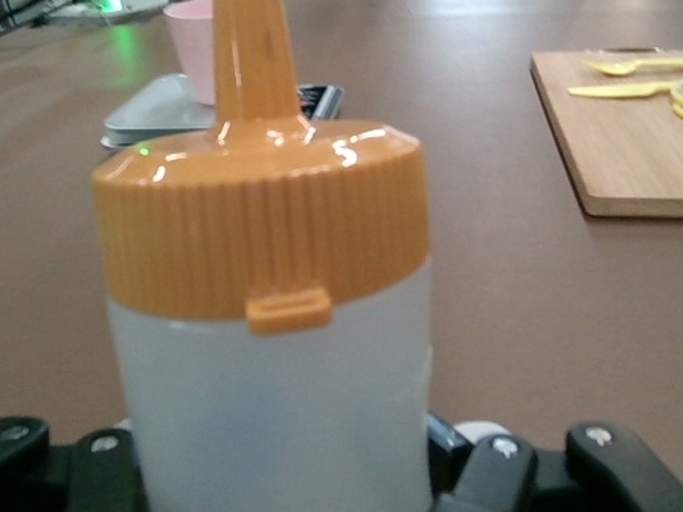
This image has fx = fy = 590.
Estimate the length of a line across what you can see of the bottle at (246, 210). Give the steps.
True size ~ 4.9 cm
Edge pixels: (96, 216), (425, 204)
Size in the image = sqrt((425 - 96)**2 + (216 - 204)**2) = 329 px
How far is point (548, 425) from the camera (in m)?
0.264
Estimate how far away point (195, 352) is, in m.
0.080
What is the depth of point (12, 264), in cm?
40.2
